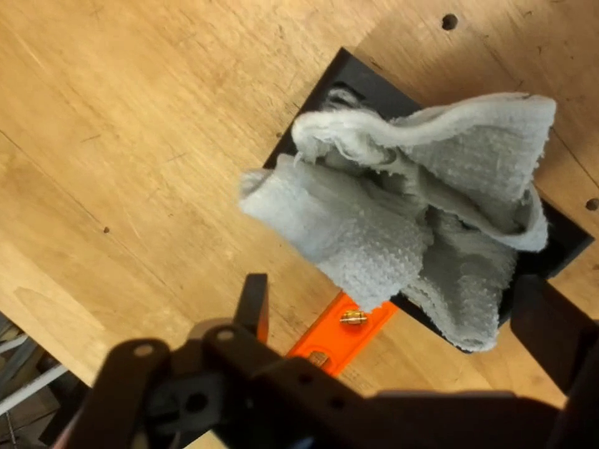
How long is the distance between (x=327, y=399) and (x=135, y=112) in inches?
12.30

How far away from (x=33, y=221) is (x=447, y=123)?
365 millimetres

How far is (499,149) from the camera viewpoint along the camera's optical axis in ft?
0.53

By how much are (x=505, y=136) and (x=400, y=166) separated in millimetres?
51

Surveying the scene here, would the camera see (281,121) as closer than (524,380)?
Yes

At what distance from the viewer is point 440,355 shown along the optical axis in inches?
14.77

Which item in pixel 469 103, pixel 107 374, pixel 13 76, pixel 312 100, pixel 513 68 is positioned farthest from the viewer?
pixel 13 76

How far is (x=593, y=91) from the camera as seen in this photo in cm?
29.1

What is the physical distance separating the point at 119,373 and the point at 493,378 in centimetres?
35.4

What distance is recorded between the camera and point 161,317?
40.7 cm

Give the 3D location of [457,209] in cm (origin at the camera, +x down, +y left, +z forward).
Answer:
(-0.6, -6.4, 18.6)

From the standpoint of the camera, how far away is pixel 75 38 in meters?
0.33

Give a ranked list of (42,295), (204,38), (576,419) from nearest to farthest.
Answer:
(576,419)
(204,38)
(42,295)

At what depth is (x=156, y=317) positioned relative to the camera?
407 mm

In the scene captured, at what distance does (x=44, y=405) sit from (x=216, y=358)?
1792 millimetres

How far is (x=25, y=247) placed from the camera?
40.4 centimetres

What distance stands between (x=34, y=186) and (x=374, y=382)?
1.083 ft

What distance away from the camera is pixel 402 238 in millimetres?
205

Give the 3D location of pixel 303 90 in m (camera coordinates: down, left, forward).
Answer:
(-0.094, -0.003, 0.320)

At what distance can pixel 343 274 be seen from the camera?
0.614ft

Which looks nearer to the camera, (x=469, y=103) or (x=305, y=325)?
(x=469, y=103)

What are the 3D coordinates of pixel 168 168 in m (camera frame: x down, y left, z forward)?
(-0.044, 0.102, 0.357)

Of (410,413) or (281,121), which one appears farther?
(281,121)
